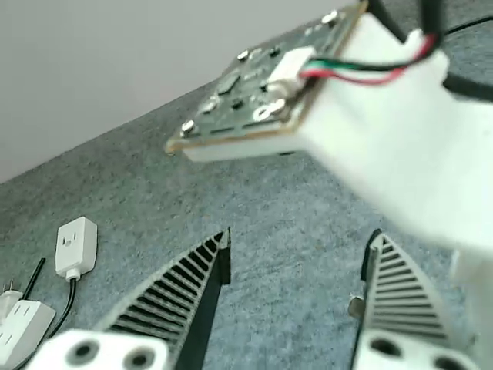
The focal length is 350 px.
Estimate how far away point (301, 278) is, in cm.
21.3
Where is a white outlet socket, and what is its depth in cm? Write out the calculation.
Location: (75, 242)
Edges: (55, 247), (96, 250)
Size in pixels = sqrt((96 - 55)**2 + (250 - 247)**2) = 41 px
Physical size ~ 3.7 cm
Depth = focal length * physical size / size in pixels = 350 * 3.7 / 41 = 31.6 cm
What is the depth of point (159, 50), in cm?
42.6
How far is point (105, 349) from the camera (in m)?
0.07
